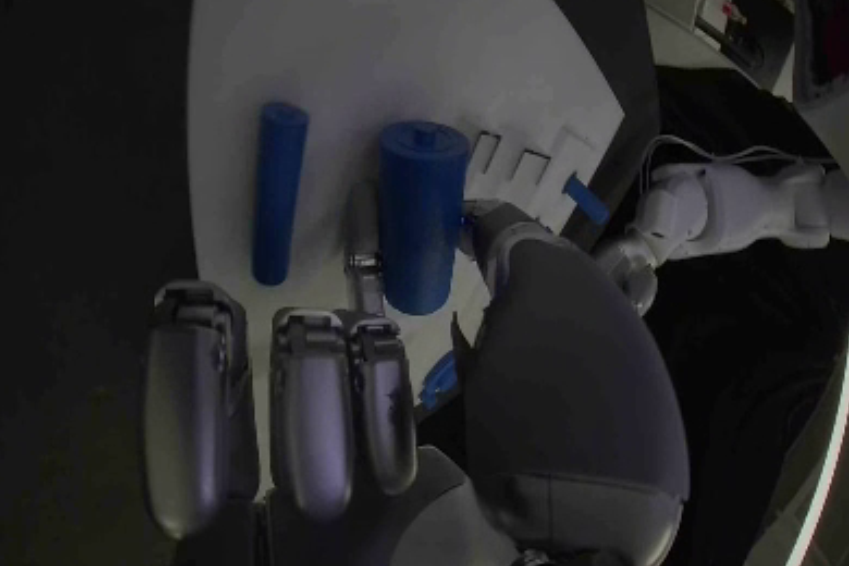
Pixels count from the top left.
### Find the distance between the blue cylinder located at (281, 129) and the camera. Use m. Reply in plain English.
Maybe 0.071 meters.

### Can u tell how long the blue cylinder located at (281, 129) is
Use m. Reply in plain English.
Best guess, 0.050 meters.

